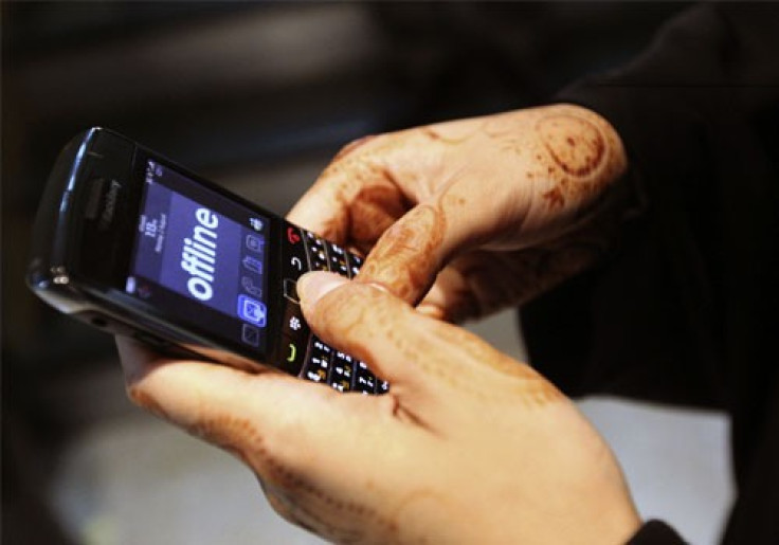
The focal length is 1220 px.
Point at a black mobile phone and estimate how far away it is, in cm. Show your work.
Position in the image: (182, 264)
Edge pixels: (46, 194), (385, 384)
Apparent span = √((385 - 46)² + (384 - 194)²) = 389 px
Physical span ≈ 9.8 cm
Distance = focal length × physical span / apparent span = 1220 × 9.8 / 389 = 30.7 cm
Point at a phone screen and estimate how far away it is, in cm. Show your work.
Position in the image: (201, 257)
Edge pixels: (138, 158), (263, 350)
Apparent span = √((263 - 138)² + (350 - 158)²) = 229 px
Physical span ≈ 5.9 cm
Distance = focal length × physical span / apparent span = 1220 × 5.9 / 229 = 31.4 cm
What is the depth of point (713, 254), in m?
0.388
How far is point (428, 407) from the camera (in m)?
0.280
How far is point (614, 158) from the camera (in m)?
0.377
